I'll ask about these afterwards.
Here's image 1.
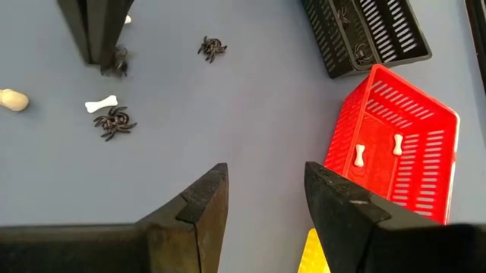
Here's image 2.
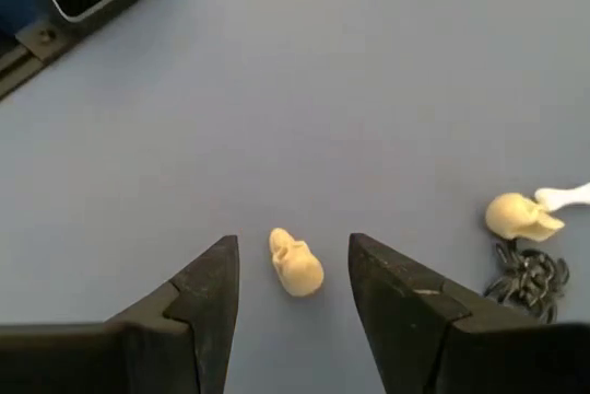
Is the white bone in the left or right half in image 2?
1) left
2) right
2) right
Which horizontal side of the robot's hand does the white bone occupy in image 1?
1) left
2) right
1) left
